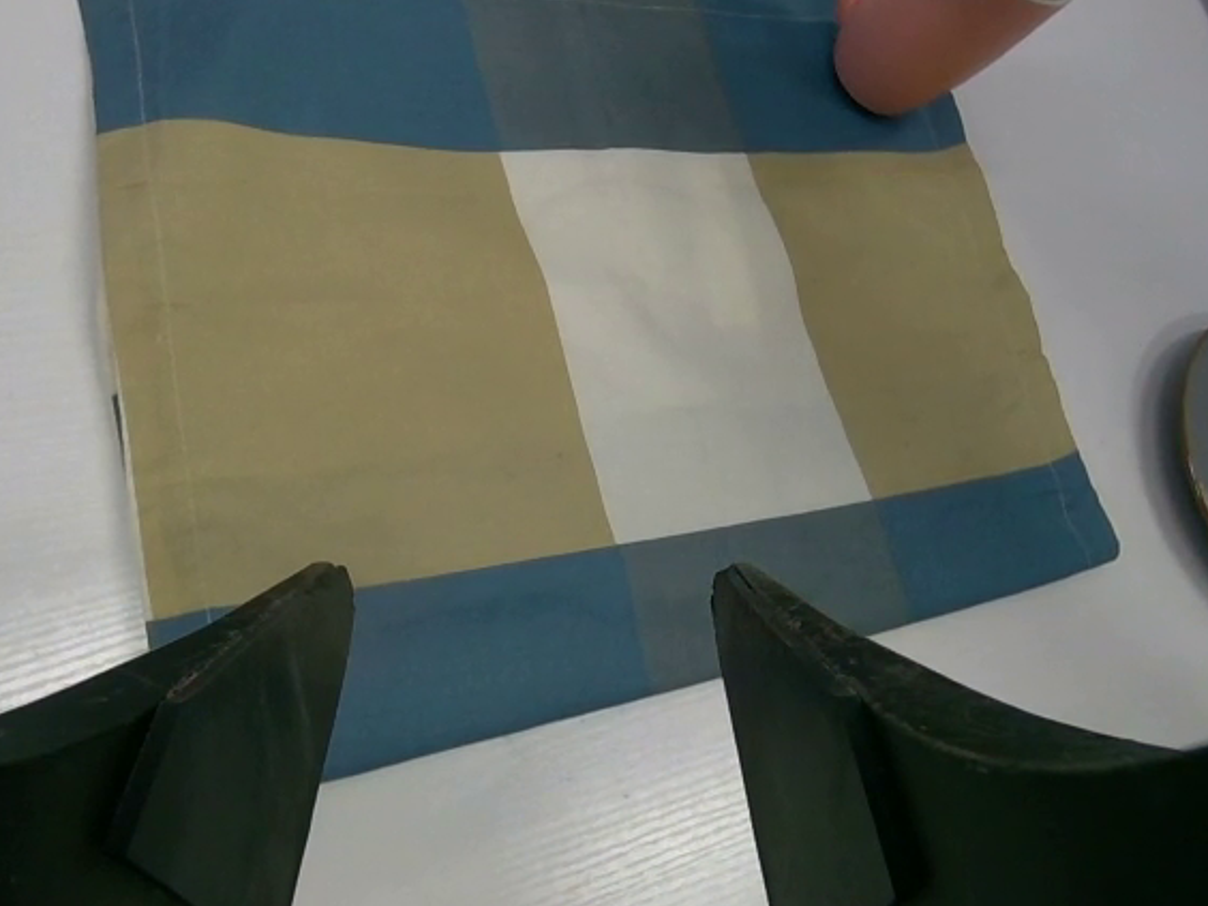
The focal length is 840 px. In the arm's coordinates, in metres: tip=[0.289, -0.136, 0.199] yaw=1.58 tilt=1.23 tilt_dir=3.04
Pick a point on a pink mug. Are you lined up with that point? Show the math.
Pink mug: at (917, 33)
Going straight down, the gripper lands at: (403, 669)
Offset right in the picture: about 0.230 m
Offset up in the picture: about 0.312 m
Picture right, in the arm's axes = (cos(yaw), sin(yaw)) = (cos(1.58), sin(1.58)) = (-0.009, 1.000)
Picture up, in the arm's axes = (-sin(yaw), cos(yaw)) = (-1.000, -0.009)
Move = offset right * picture right + offset up * picture up = 0.230 * (-0.009, 1.000) + 0.312 * (-1.000, -0.009) = (-0.314, 0.227) m
New position = tip + move = (0.289, -0.136) + (-0.314, 0.227) = (-0.025, 0.091) m
Length of the move = sqrt((-0.314)^2 + 0.227^2) = 0.387 m
Lined up (within 0.02 m)? 0.387 >= 0.02, so no
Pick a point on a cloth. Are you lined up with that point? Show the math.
Cloth: at (532, 296)
Going straight down, the gripper lands at: (403, 669)
Offset right in the picture: about 0.046 m
Offset up in the picture: about 0.163 m
Picture right, in the arm's axes = (cos(yaw), sin(yaw)) = (cos(1.58), sin(1.58)) = (-0.009, 1.000)
Picture up, in the arm's axes = (-sin(yaw), cos(yaw)) = (-1.000, -0.009)
Move = offset right * picture right + offset up * picture up = 0.046 * (-0.009, 1.000) + 0.163 * (-1.000, -0.009) = (-0.163, 0.045) m
New position = tip + move = (0.289, -0.136) + (-0.163, 0.045) = (0.126, -0.091) m
Length of the move = sqrt((-0.163)^2 + 0.045^2) = 0.169 m
Lined up (within 0.02 m)? 0.169 >= 0.02, so no
